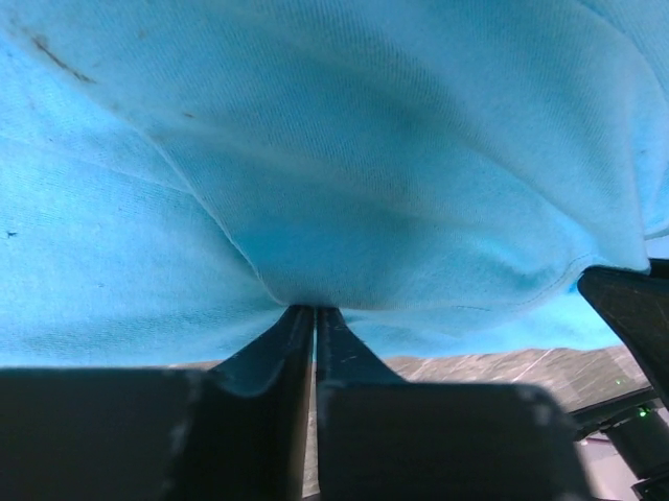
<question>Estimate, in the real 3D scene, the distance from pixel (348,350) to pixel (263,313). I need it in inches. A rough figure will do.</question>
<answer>2 inches.</answer>
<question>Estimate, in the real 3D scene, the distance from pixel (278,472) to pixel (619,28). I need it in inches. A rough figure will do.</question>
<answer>4 inches.</answer>
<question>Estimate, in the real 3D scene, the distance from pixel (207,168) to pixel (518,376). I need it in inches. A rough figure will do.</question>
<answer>11 inches.</answer>
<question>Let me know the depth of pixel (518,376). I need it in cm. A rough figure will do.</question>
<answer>29 centimetres.</answer>
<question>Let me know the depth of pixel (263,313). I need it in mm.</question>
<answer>137 millimetres.</answer>
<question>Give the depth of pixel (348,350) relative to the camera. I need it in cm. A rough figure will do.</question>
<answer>9 centimetres.</answer>
